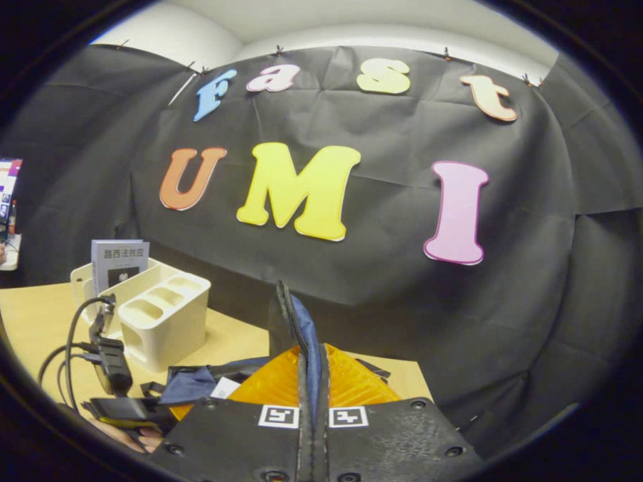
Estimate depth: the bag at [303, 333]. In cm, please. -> 13.3 centimetres
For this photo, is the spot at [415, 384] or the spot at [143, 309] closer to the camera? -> the spot at [143, 309]
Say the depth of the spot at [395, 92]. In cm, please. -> 61.1 centimetres
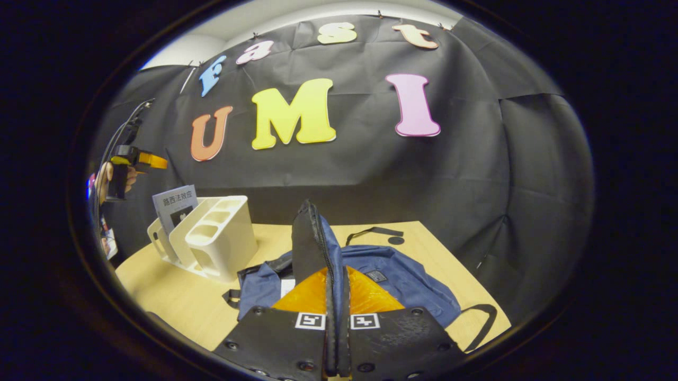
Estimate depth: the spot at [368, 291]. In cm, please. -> 9.8 centimetres
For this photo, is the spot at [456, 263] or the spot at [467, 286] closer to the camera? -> the spot at [467, 286]
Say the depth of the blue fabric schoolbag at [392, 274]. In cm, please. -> 31.1 centimetres
